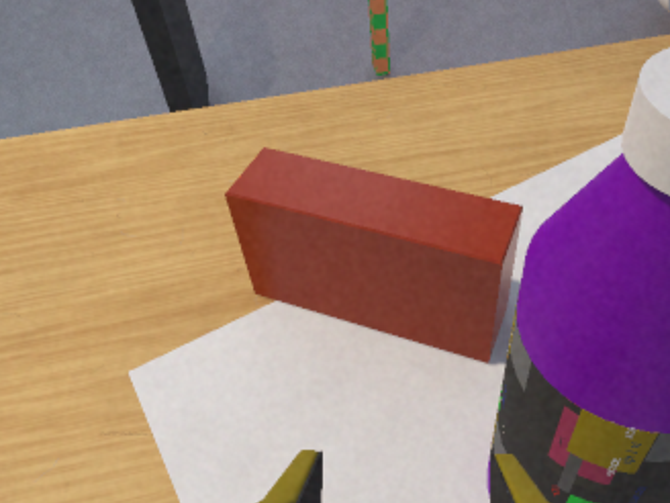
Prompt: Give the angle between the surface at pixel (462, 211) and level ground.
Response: 0 degrees.

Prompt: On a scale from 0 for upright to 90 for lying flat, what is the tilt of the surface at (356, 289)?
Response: 0 degrees.

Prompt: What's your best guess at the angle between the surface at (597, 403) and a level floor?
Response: 90 degrees.

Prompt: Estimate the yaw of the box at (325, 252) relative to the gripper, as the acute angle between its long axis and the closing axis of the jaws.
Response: 20 degrees.

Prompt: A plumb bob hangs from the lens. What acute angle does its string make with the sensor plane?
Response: 47 degrees.

